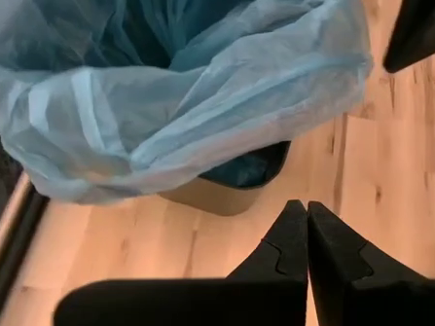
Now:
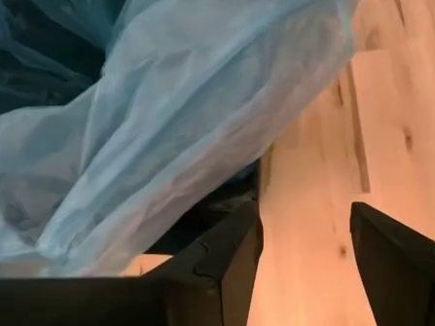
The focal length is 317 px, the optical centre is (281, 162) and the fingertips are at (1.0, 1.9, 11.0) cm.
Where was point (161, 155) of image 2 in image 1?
[229, 122]
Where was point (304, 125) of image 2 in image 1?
[298, 158]
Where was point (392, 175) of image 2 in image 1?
[360, 218]
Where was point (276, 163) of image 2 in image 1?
[269, 184]
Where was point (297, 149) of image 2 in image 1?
[287, 177]
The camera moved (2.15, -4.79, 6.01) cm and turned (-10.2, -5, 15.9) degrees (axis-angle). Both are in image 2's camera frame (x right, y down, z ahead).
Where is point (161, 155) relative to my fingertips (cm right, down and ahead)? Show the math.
Match in image 1: (229, 122)
Lens distortion: small
Without the rotation = (229, 122) rotated by (10.2, 5, -15.9) degrees = (238, 77)
Disparity in y = 77 - 155 = -78 px
Pixels from centre = 77 - 162 = -85 px
Depth = (focal length × move down - pixels from centre × move ahead) / disparity = (317 × (-4.79) - (-85) × 6.01) / (-78) = (-1518.43 - (-510.85)) / (-78) = -1007.58 / (-78) = 12.9 cm
Right of the camera = (x - centre x) × depth / focal length = (161 - 281) × 12.9 / 317 = -4.9 cm
Down from the camera = (y - centre y) × depth / focal length = (155 - 162) × 12.9 / 317 = -0.3 cm
Offset = (right, down, depth) - fingertips = (-4.9, -0.3, 12.9) - (1.0, 1.9, 11.0) = (-5.9, -2.2, 1.9) cm
Would the fingertips close on that exact spot? no
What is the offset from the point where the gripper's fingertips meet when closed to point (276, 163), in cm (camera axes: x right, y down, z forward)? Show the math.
Match in image 1: (269, 184)
Lens distortion: small
Without the rotation = (269, 184) rotated by (10.2, 5, -15.9) degrees = (295, 127)
Disparity in y = 127 - 163 = -36 px
Pixels from centre = 127 - 162 = -35 px
Depth = (focal length × move down - pixels from centre × move ahead) / disparity = (317 × (-4.79) - (-35) × 6.01) / (-36) = (-1518.43 - (-210.35)) / (-36) = -1308.08 / (-36) = 36.3 cm
Right of the camera = (x - centre x) × depth / focal length = (276 - 281) × 36.3 / 317 = -0.6 cm
Down from the camera = (y - centre y) × depth / focal length = (163 - 162) × 36.3 / 317 = 0.1 cm
Offset = (right, down, depth) - fingertips = (-0.6, 0.1, 36.3) - (1.0, 1.9, 11.0) = (-1.6, -1.8, 25.3) cm
Would the fingertips close on that exact spot? no
